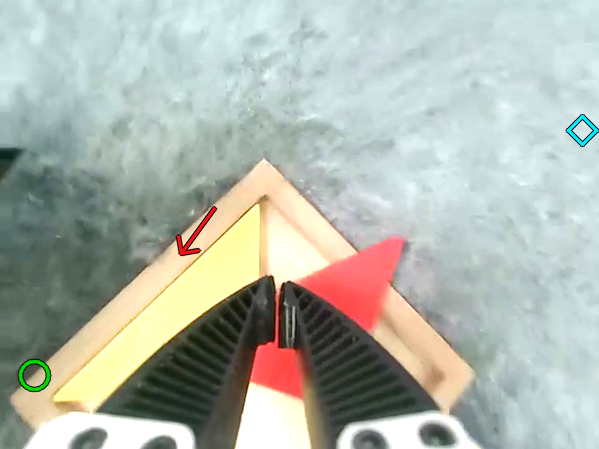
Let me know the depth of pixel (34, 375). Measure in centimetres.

14.4 centimeters.

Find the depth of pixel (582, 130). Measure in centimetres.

20.7 centimeters.

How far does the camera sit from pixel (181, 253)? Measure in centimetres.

15.5 centimeters.

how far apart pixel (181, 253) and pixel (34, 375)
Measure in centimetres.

6.3 centimeters.

